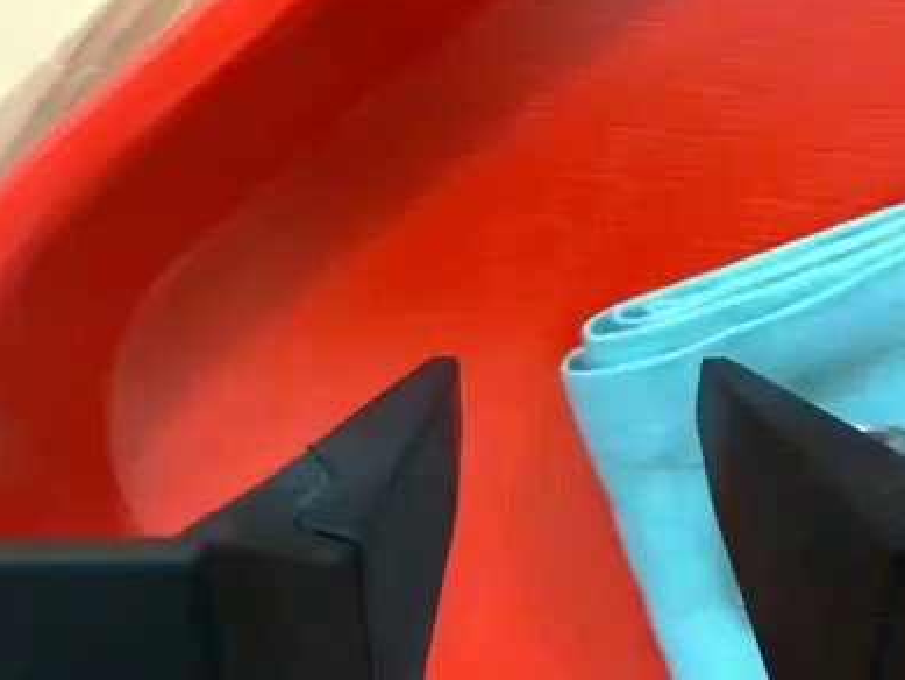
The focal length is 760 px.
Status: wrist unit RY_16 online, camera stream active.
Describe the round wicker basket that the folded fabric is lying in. The fabric is lying on a smooth, glossy red surface with a raised rim, not in a wicker basket.
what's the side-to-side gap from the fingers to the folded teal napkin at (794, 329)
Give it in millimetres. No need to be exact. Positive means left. -35
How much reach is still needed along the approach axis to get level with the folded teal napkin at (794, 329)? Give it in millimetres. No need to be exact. 17
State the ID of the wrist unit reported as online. RY_16
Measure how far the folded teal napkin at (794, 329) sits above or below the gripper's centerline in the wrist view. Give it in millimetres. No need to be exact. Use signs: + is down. -3
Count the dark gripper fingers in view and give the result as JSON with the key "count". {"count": 2}
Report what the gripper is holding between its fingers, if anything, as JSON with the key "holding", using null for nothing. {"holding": null}
